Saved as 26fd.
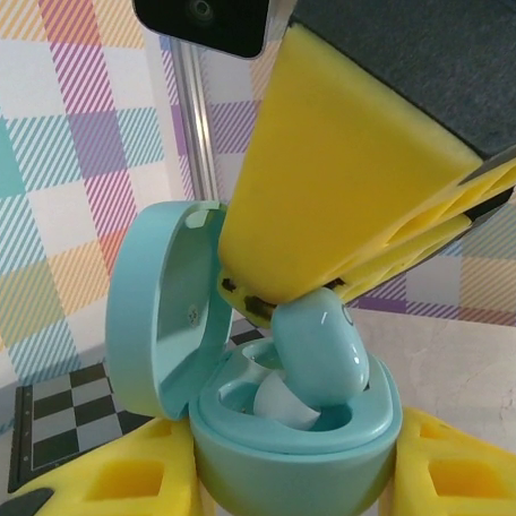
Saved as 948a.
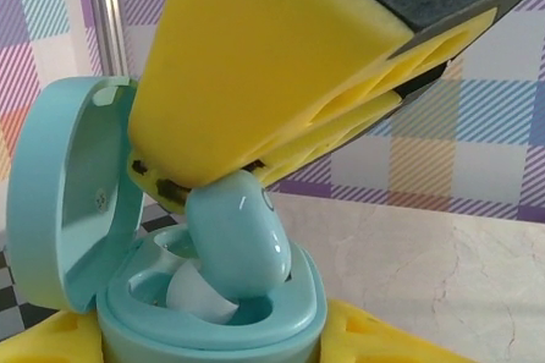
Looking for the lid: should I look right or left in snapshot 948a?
left
